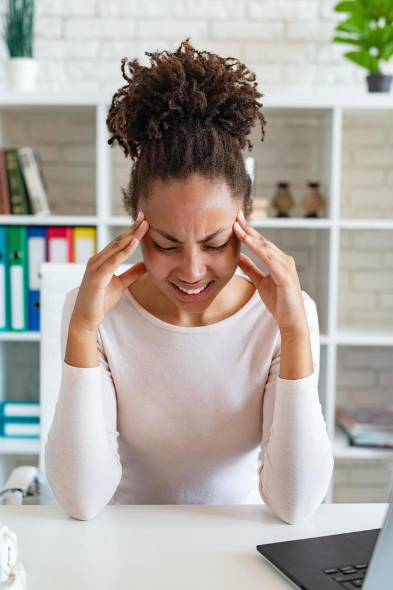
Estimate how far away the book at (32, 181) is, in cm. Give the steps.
Edges: (24, 147), (42, 215)
Physical span ≈ 24.7 cm
Apparent span = √((42 − 24)² + (215 − 147)²) = 70 px
Focal length ≈ 650 px
Depth = focal length × physical span ÷ apparent span = 650 × 24.7 ÷ 70 = 229.4 cm
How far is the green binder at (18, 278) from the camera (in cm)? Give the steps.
Edges: (16, 226), (18, 331)
Physical span ≈ 36.4 cm
Apparent span = √((18 − 16)² + (331 − 226)²) = 105 px
Depth = focal length × physical span ÷ apparent span = 650 × 36.4 ÷ 105 = 225.3 cm
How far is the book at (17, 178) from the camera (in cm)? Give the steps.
Edges: (13, 148), (21, 214)
Physical span ≈ 23.1 cm
Apparent span = √((21 − 13)² + (214 − 148)²) = 66 px
Depth = focal length × physical span ÷ apparent span = 650 × 23.1 ÷ 66 = 227.5 cm
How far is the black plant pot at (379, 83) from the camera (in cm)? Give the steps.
Edges: (366, 81), (392, 81)
Physical span ≈ 9.1 cm
Apparent span = 392 − 366 = 26 px
Depth = focal length × physical span ÷ apparent span = 650 × 9.1 ÷ 26 = 227.5 cm
